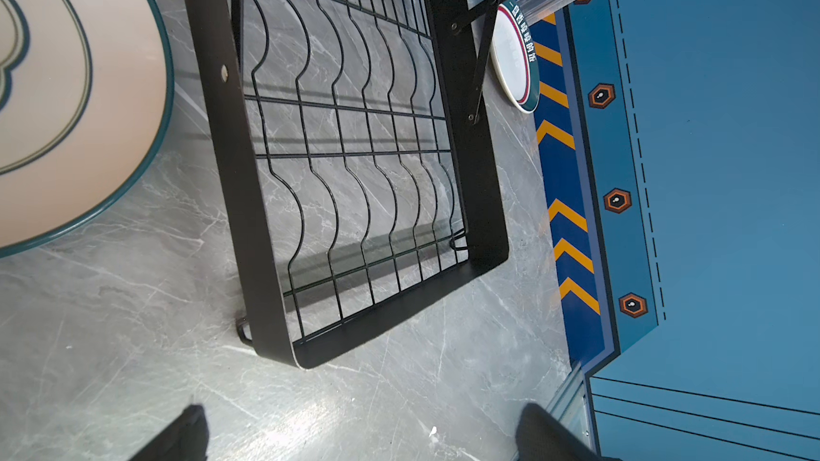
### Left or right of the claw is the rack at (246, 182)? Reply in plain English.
Horizontally, the rack at (246, 182) is offset from the gripper to the left.

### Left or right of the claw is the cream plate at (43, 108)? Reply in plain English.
Horizontally, the cream plate at (43, 108) is offset from the gripper to the left.

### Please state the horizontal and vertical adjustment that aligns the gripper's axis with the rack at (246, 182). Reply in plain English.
To line the gripper up with the rack at (246, 182) in its own frame, it should move 64 mm to the left and 38 mm up.

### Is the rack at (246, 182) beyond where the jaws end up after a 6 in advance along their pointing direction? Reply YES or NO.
NO

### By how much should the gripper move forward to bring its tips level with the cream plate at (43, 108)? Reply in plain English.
Along the tool axis, the cream plate at (43, 108) sits beyond the tool tip by 113 mm.

